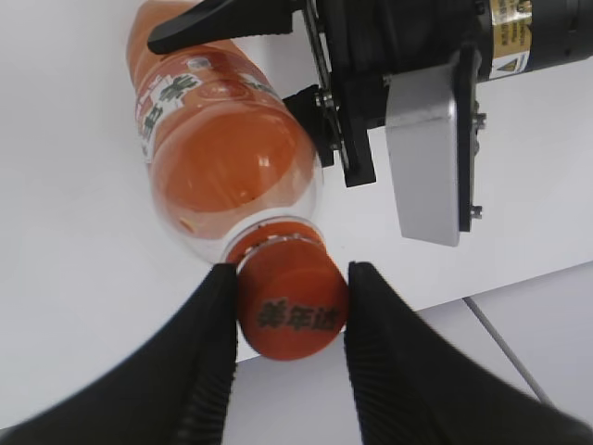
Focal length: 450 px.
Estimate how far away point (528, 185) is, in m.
0.49
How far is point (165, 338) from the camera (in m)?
0.08
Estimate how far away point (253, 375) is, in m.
0.60
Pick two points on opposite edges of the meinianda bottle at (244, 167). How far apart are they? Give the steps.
Physical size ≈ 5.7 cm
Opposite edges: (165, 222), (302, 128)
Size in the image = sqrt((302 - 165)^2 + (222 - 128)^2) = 166 px
